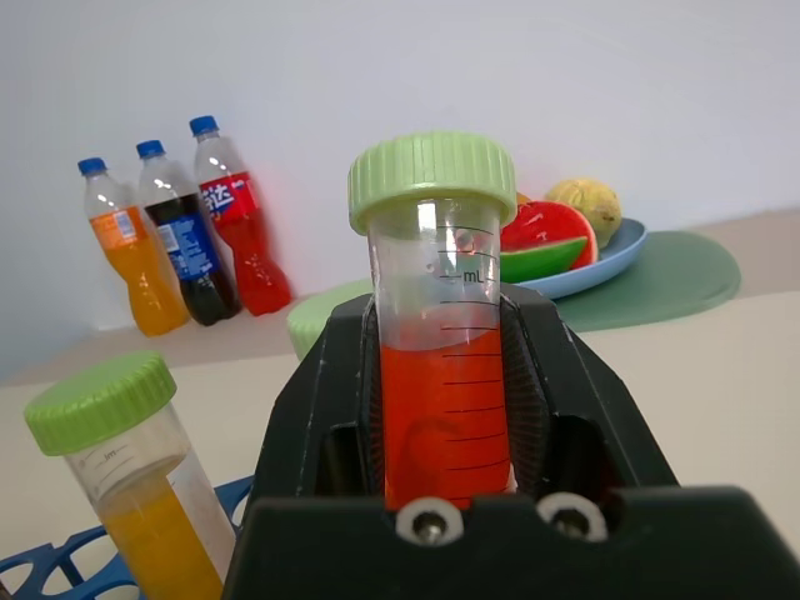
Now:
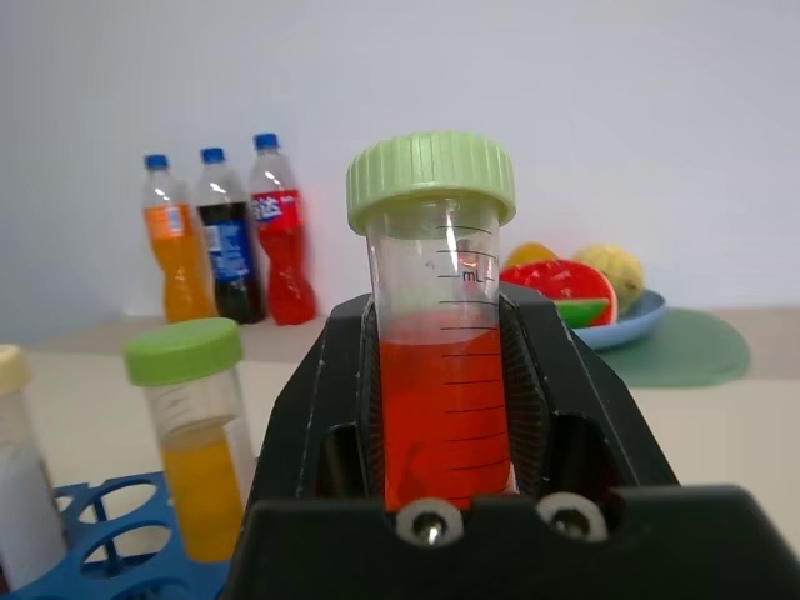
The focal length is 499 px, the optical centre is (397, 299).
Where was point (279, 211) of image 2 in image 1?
[232, 198]
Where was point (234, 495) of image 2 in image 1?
[193, 544]
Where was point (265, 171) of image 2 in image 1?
[209, 158]
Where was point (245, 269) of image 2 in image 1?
[209, 264]
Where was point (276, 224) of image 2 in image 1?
[232, 211]
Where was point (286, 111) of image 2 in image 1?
[220, 89]
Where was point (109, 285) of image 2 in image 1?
[73, 303]
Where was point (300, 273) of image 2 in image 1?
[266, 258]
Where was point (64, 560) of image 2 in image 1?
out of view
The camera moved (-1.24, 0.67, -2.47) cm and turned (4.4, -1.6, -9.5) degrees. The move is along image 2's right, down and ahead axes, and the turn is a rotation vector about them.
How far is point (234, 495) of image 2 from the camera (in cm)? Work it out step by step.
Same point in image 1: (193, 544)
Lens distortion: small
Without the rotation = (193, 544) rotated by (-4.4, 1.6, 9.5) degrees = (160, 552)
Disparity in x = 160 - 234 = -74 px
Pixels from centre = 160 - 397 = -237 px
Depth = (focal length * move right - pixels from centre * move ahead) / disparity = (499 * (-1.24) - (-237) * (-2.47)) / (-74) = (-618.76 - 585.39) / (-74) = -1204.15 / (-74) = 16.3 cm
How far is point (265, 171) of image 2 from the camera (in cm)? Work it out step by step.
Same point in image 1: (209, 158)
Lens distortion: small
Without the rotation = (209, 158) rotated by (-4.4, 1.6, 9.5) degrees = (250, 173)
Disparity in x = 250 - 265 = -15 px
Pixels from centre = 250 - 397 = -147 px
Depth = (focal length * move right - pixels from centre * move ahead) / disparity = (499 * (-1.24) - (-147) * (-2.47)) / (-15) = (-618.76 - 363.09) / (-15) = -981.85 / (-15) = 65.5 cm
